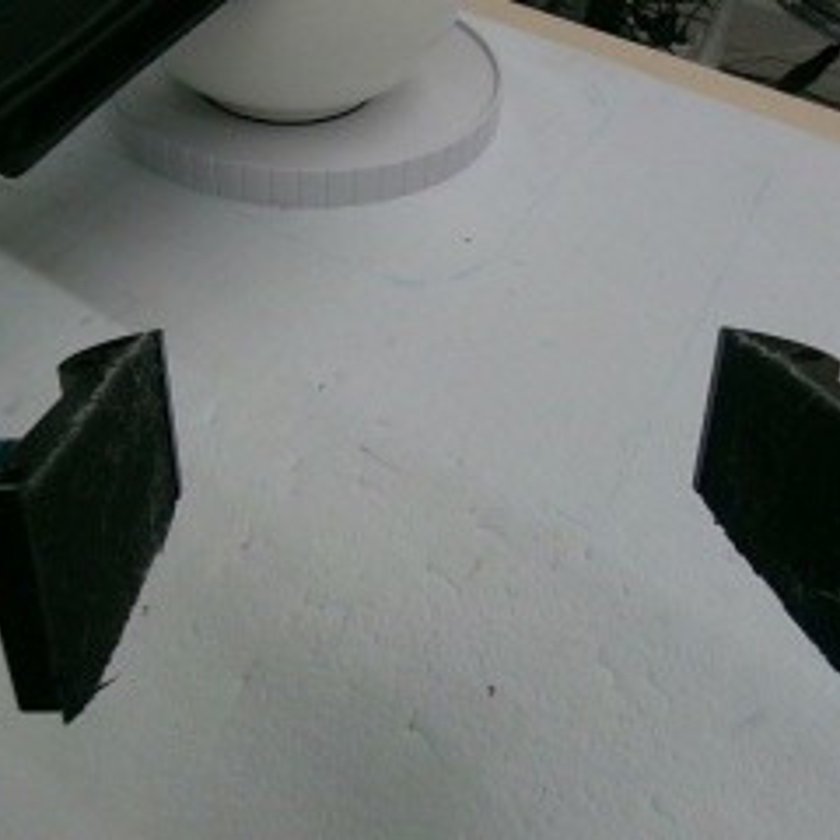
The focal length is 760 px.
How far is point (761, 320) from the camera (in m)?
0.26
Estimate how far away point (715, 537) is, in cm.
20.1
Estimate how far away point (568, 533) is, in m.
0.20
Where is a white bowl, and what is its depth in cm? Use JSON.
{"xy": [288, 61], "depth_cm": 24.6}
